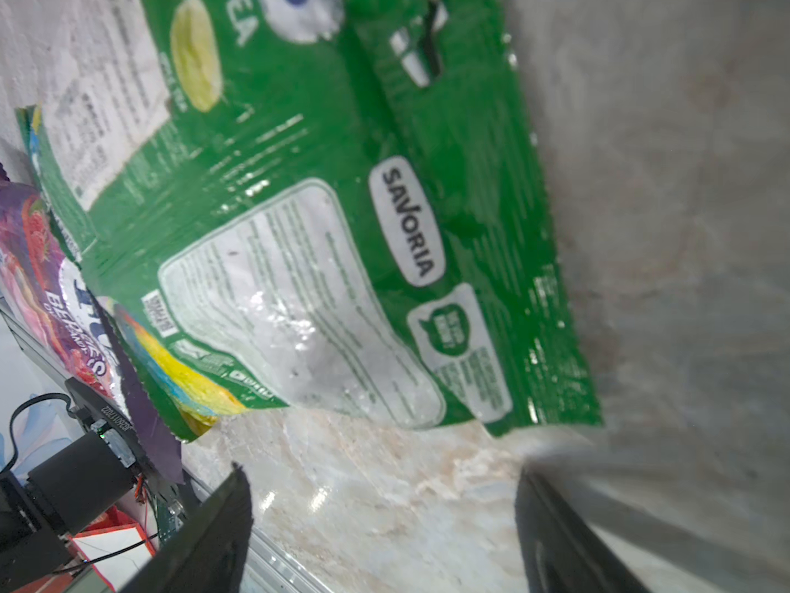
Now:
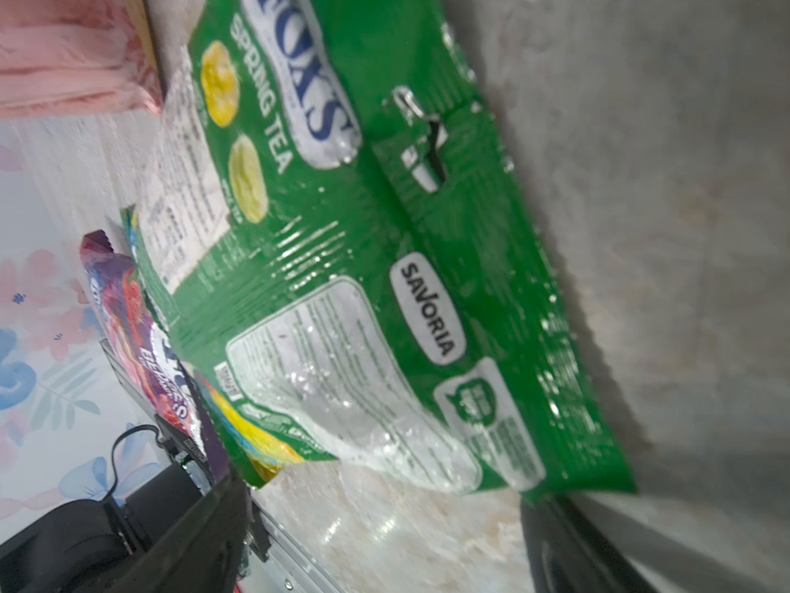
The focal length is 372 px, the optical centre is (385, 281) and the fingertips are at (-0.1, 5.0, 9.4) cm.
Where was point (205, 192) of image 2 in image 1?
[137, 69]
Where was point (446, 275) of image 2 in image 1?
[429, 187]
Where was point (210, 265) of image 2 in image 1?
[141, 167]
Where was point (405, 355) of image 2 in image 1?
[380, 273]
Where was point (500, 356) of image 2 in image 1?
[479, 282]
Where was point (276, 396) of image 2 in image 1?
[219, 329]
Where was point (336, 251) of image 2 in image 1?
[305, 148]
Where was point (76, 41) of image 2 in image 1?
out of view
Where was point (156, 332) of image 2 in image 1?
[66, 270]
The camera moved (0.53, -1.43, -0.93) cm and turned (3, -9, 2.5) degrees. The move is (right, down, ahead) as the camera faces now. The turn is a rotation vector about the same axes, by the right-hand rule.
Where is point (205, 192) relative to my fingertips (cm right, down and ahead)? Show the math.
In image 1: (137, 69)
Lens distortion: small
With the camera's turn undone = (137, 69) rotated by (-3, 9, -2.5) degrees = (212, 119)
Shift in y = 119 - 192 = -73 px
Pixels from centre = 119 - 281 = -162 px
Depth = (focal length * move down - pixels from centre * move ahead) / shift = (372 * (-1.43) - (-162) * (-0.93)) / (-73) = (-531.96 - 150.66) / (-73) = -682.62 / (-73) = 9.4 cm
Right of the camera = (x - centre x) * depth / focal length = (205 - 385) * 9.4 / 372 = -4.5 cm
Down from the camera = (y - centre y) * depth / focal length = (192 - 281) * 9.4 / 372 = -2.2 cm
Offset = (right, down, depth) - fingertips = (-4.5, -2.2, 9.4) - (-0.1, 5.0, 9.4) = (-4.4, -7.2, 0.0) cm
If I closed now, would that point be between the fingertips? no
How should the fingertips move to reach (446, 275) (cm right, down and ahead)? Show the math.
In image 1: (429, 187)
Lens distortion: small
With the camera's turn undone = (429, 187) rotated by (-3, 9, -2.5) degrees = (485, 202)
Shift in y = 202 - 275 = -73 px
Pixels from centre = 202 - 281 = -79 px
Depth = (focal length * move down - pixels from centre * move ahead) / shift = (372 * (-1.43) - (-79) * (-0.93)) / (-73) = (-531.96 - 73.47) / (-73) = -605.43 / (-73) = 8.3 cm
Right of the camera = (x - centre x) * depth / focal length = (446 - 385) * 8.3 / 372 = 1.4 cm
Down from the camera = (y - centre y) * depth / focal length = (275 - 281) * 8.3 / 372 = -0.1 cm
Offset = (right, down, depth) - fingertips = (1.4, -0.1, 8.3) - (-0.1, 5.0, 9.4) = (1.5, -5.1, -1.1) cm
If I closed now, would that point be between the fingertips? no
